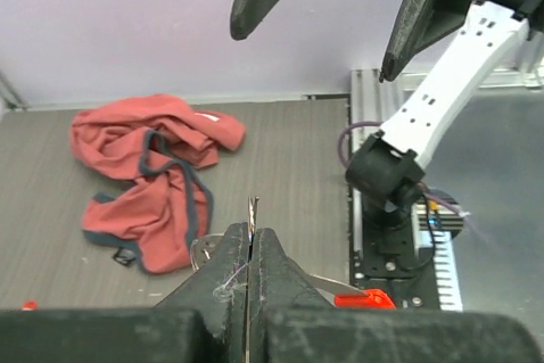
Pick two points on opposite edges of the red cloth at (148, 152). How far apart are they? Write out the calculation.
Physical size ≈ 26.4 cm
Edges: (113, 245), (171, 96)
Size in the image = sqrt((171 - 113)^2 + (245 - 96)^2) = 160 px
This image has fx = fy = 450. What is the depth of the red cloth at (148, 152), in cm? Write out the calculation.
Depth = focal length * physical size / size in the image = 450 * 26.4 / 160 = 74.2 cm
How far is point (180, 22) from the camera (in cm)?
77.2
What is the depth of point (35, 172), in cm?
80.6
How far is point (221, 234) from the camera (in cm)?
65.9
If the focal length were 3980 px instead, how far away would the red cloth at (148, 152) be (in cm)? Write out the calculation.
Depth = focal length * physical size / size in the image = 3980 * 26.4 / 160 = 656.7 cm
